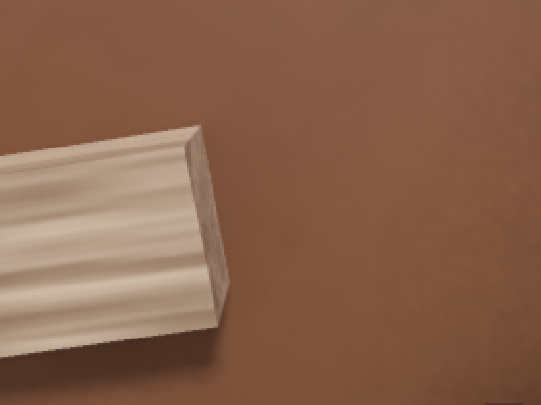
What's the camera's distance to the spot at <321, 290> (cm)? It's roughly 15.4 centimeters from the lens.
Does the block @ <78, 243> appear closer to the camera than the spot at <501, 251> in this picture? Yes
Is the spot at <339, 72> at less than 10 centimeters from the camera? No
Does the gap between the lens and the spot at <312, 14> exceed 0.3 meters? No
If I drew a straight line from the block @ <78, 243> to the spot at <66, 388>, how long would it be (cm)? Around 4.3 centimeters, point to point.
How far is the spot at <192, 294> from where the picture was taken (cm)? Maybe 13.3 centimeters.
